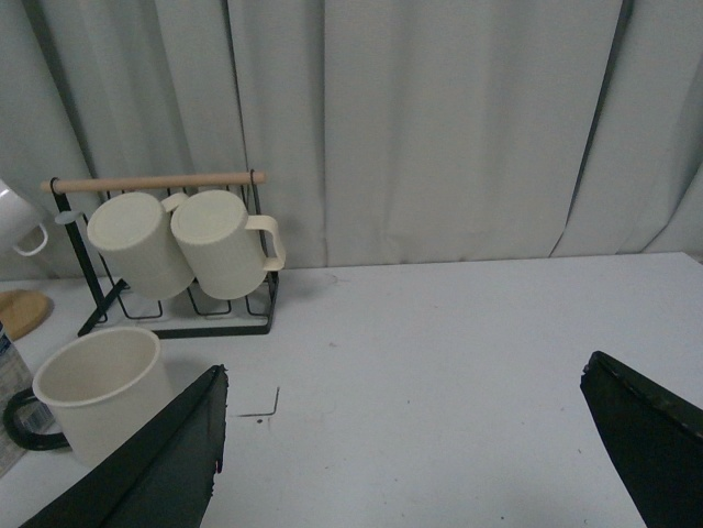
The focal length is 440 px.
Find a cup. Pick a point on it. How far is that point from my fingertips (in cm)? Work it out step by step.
Where the fingertips would meet: pixel (386, 367), depth ≈ 10.0 cm
Cup: pixel (96, 406), depth ≈ 32.9 cm
Ahead = object depth − fingertip depth = 32.9 − 10.0 = 22.9 cm
Right of the fingertips ≈ -20.2 cm
Down from the fingertips ≈ 8.1 cm
Straight-line distance = √(ahead² + right² + down²) = √(22.9² + (-20.2)² + 8.1²) = 31.6 cm
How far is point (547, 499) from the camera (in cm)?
34.0
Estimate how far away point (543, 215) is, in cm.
60.5
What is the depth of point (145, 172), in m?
0.542
